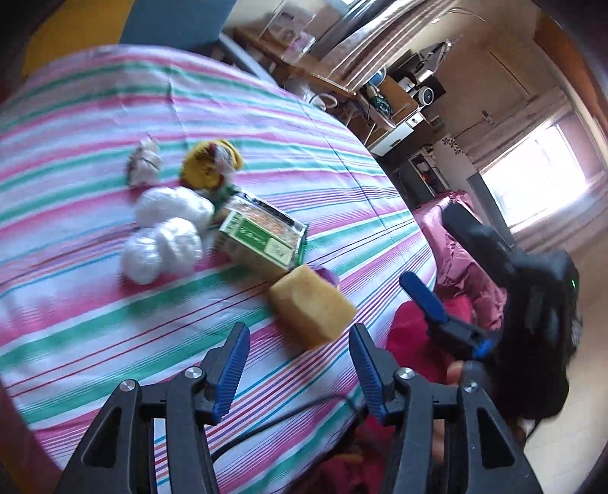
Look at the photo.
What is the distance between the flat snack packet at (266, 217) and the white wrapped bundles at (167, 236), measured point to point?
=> approx 0.110m
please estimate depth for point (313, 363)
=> The camera is 0.217m from point (313, 363).
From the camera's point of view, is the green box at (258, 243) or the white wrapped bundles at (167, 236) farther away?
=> The green box lies farther out.
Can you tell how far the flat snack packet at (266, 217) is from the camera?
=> 0.238m from the camera.
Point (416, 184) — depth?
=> I'd estimate 2.181m.
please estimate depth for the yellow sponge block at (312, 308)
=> 0.181m, roughly.
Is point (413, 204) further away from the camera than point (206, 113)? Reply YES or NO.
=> YES
